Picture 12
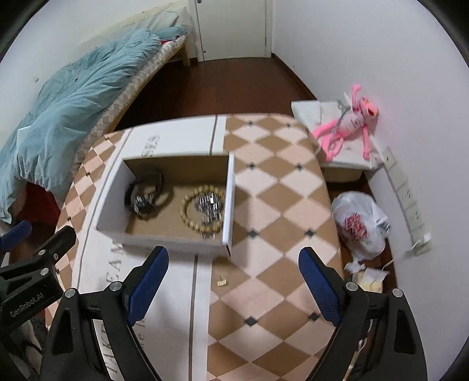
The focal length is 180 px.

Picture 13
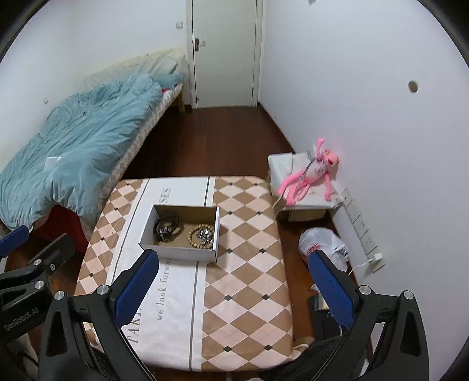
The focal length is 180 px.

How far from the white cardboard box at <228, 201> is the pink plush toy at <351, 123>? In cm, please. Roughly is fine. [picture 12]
74
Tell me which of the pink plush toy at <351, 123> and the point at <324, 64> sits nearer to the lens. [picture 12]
pink plush toy at <351, 123>
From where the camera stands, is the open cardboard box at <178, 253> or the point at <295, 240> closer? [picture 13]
open cardboard box at <178, 253>
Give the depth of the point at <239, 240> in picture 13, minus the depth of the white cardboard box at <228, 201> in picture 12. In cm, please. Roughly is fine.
27
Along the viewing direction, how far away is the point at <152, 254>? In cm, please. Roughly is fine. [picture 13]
10
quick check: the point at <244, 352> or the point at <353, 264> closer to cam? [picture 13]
point at <244, 352>
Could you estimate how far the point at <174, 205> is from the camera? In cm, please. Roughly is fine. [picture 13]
45
